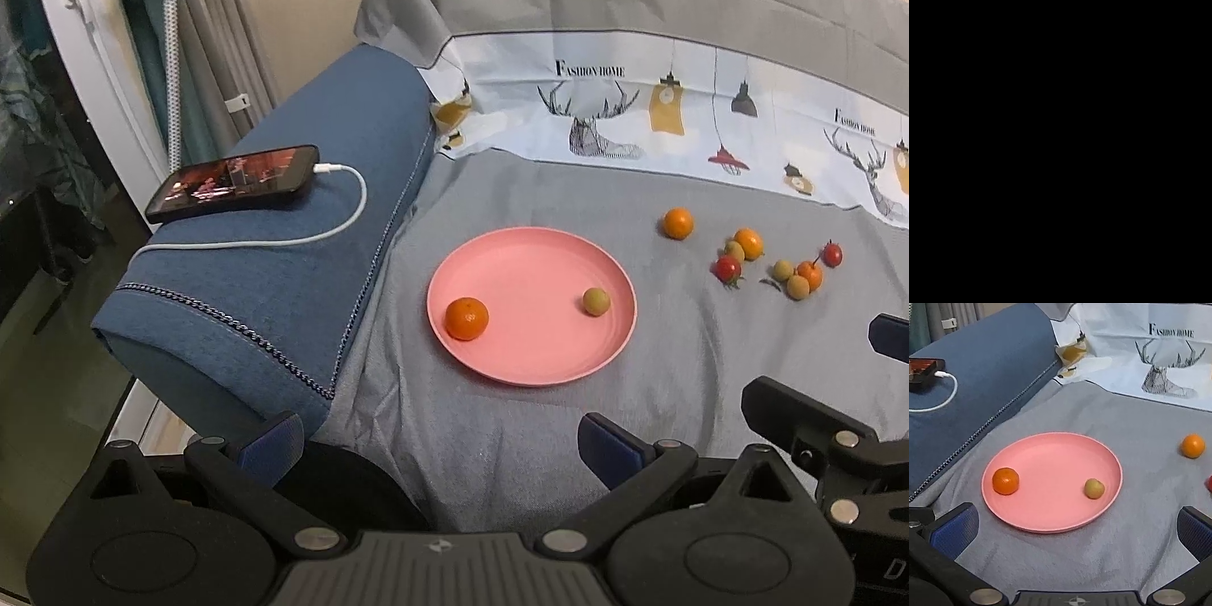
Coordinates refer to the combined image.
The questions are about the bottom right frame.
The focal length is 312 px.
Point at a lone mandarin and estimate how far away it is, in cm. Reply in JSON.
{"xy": [1192, 445], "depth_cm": 48.2}
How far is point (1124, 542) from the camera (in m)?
0.367
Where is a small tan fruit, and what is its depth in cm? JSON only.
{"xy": [1094, 488], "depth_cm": 41.9}
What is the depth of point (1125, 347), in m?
0.775
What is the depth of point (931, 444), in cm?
41.9
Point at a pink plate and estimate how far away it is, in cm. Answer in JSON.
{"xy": [1040, 522], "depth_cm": 39.5}
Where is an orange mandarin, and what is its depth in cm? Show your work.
Pixel: (1006, 480)
Opposite edges: (1005, 467), (1005, 495)
Span in the image = 495 - 467 = 28 px
Real span ≈ 4.0 cm
Depth = focal length * real span / span in the image = 312 * 4.0 / 28 = 44.6 cm
